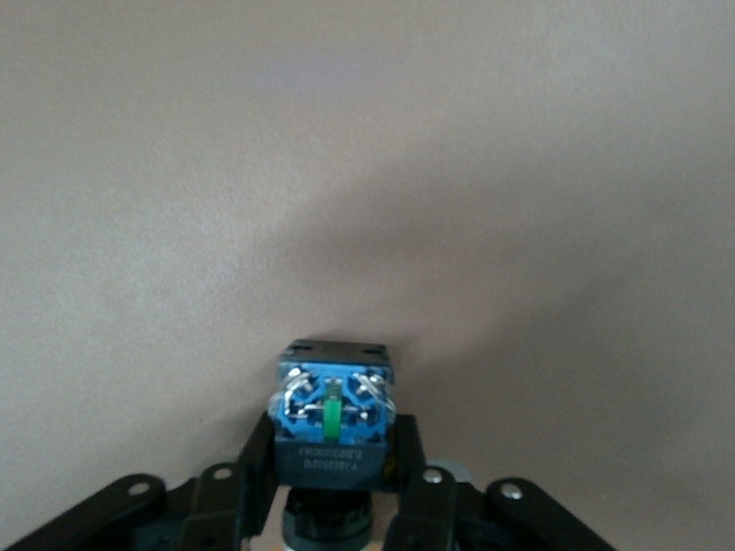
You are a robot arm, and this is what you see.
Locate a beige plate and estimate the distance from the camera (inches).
not in view
